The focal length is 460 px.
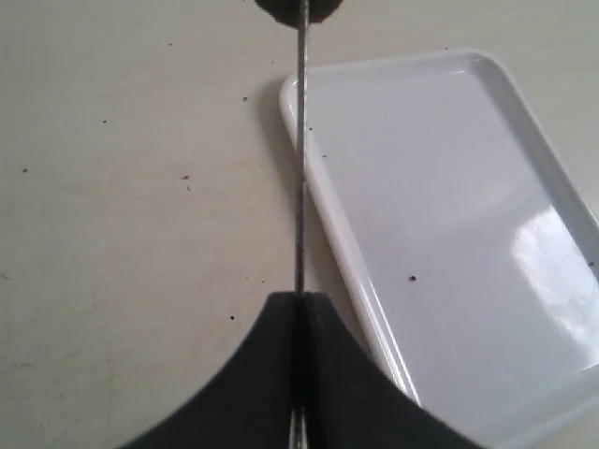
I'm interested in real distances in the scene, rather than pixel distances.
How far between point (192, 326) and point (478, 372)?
0.541 ft

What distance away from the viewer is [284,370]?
81 mm

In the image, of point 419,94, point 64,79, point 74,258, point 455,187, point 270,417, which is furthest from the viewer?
point 419,94

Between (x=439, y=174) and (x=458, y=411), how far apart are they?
150 millimetres

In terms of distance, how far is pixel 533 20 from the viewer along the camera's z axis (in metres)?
0.423

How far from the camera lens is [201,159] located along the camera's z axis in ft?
0.940

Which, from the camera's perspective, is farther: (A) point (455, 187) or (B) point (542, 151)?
(B) point (542, 151)

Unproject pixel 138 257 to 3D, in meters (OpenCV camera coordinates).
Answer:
(-0.087, 0.030, 0.252)

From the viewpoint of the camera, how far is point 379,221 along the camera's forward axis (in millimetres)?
295

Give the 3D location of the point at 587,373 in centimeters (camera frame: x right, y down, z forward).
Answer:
(17.7, 10.4, 28.4)

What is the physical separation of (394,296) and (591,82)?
0.284 meters

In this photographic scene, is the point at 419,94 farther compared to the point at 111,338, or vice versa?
the point at 419,94

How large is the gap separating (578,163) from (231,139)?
26.7cm

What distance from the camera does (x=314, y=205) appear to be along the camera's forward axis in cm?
29.0

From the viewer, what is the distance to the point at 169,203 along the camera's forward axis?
10.62 inches

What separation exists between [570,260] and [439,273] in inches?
3.95

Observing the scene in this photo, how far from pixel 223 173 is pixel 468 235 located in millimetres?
165

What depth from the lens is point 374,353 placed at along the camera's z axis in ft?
0.839

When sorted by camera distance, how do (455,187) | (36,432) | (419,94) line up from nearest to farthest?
1. (36,432)
2. (455,187)
3. (419,94)

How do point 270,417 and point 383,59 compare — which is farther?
point 383,59

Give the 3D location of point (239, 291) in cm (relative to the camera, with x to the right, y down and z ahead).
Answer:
(-3.3, 4.9, 25.7)

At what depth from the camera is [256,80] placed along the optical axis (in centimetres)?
32.3

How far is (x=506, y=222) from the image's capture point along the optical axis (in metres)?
0.318
